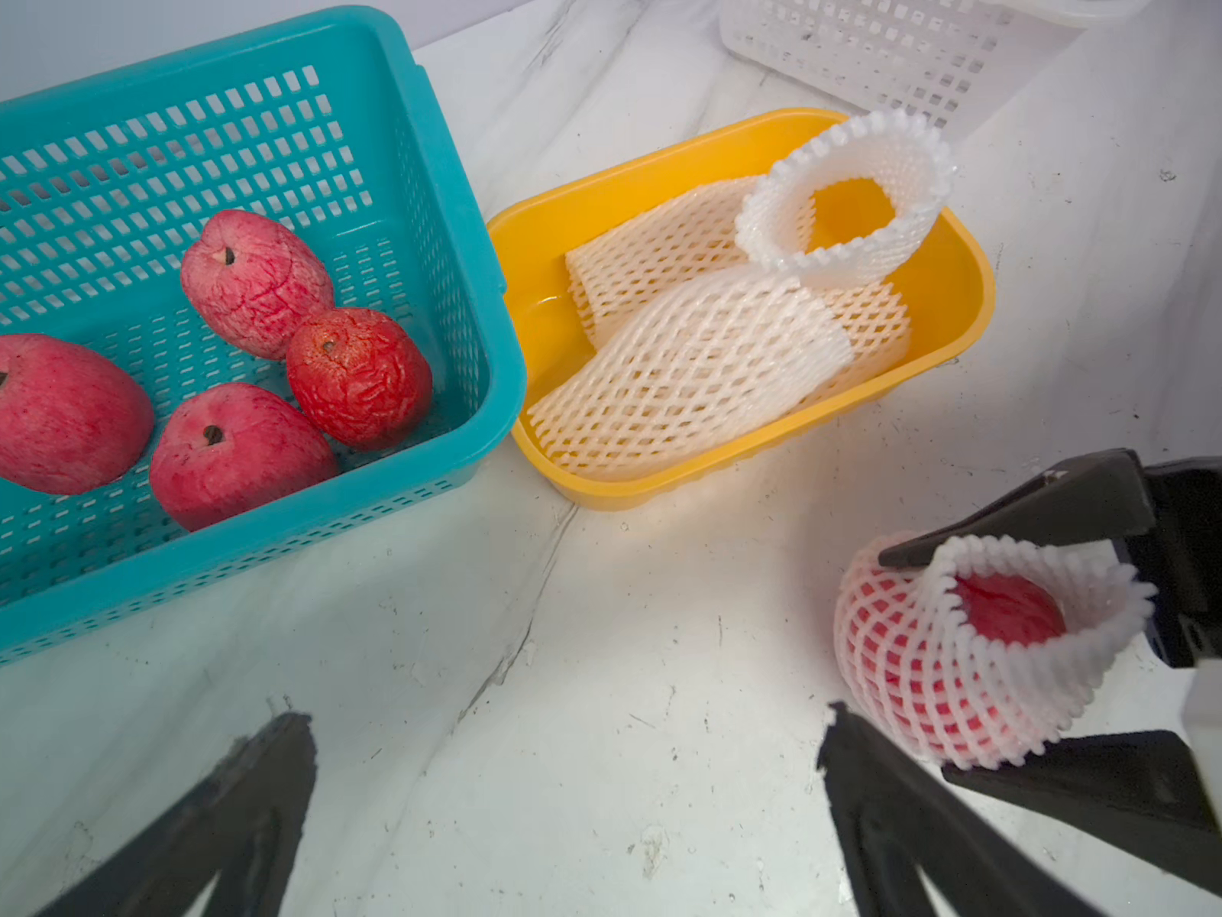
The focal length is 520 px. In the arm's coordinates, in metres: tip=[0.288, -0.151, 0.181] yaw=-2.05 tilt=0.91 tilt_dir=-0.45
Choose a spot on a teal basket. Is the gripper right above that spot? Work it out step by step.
Teal basket: pixel (30, 212)
Where the gripper would land: (594, 726)
Offset right in the picture: about -0.307 m
Offset up in the picture: about 0.243 m
Picture right, in the arm's axes = (cos(yaw), sin(yaw)) = (cos(-2.05), sin(-2.05)) = (-0.461, -0.887)
Picture up, in the arm's axes = (-sin(yaw), cos(yaw)) = (0.887, -0.461)
Move = offset right * picture right + offset up * picture up = -0.307 * (-0.461, -0.887) + 0.243 * (0.887, -0.461) = (0.357, 0.160) m
New position = tip + move = (0.288, -0.151) + (0.357, 0.160) = (0.645, 0.009) m
Distance to move = sqrt(0.357^2 + 0.160^2) = 0.391 m
Lined up (within 0.02 m)? 0.391 >= 0.02, so no
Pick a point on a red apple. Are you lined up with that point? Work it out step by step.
Red apple: pixel (46, 415)
Where the gripper would land: (594, 726)
Offset right in the picture: about -0.256 m
Offset up in the picture: about 0.125 m
Picture right, in the arm's axes = (cos(yaw), sin(yaw)) = (cos(-2.05), sin(-2.05)) = (-0.461, -0.887)
Picture up, in the arm's axes = (-sin(yaw), cos(yaw)) = (0.887, -0.461)
Move = offset right * picture right + offset up * picture up = -0.256 * (-0.461, -0.887) + 0.125 * (0.887, -0.461) = (0.229, 0.169) m
New position = tip + move = (0.288, -0.151) + (0.229, 0.169) = (0.517, 0.018) m
Distance to move = sqrt(0.229^2 + 0.169^2) = 0.285 m
Lined up (within 0.02 m)? 0.285 >= 0.02, so no
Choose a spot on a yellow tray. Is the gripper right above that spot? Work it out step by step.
Yellow tray: pixel (947, 284)
Where the gripper would land: (594, 726)
Offset right in the picture: about 0.185 m
Offset up in the picture: about 0.188 m
Picture right, in the arm's axes = (cos(yaw), sin(yaw)) = (cos(-2.05), sin(-2.05)) = (-0.461, -0.887)
Picture up, in the arm's axes = (-sin(yaw), cos(yaw)) = (0.887, -0.461)
Move = offset right * picture right + offset up * picture up = 0.185 * (-0.461, -0.887) + 0.188 * (0.887, -0.461) = (0.081, -0.251) m
New position = tip + move = (0.288, -0.151) + (0.081, -0.251) = (0.369, -0.402) m
Distance to move = sqrt(0.081^2 + (-0.251)^2) = 0.264 m
Lined up (within 0.02 m)? 0.264 >= 0.02, so no
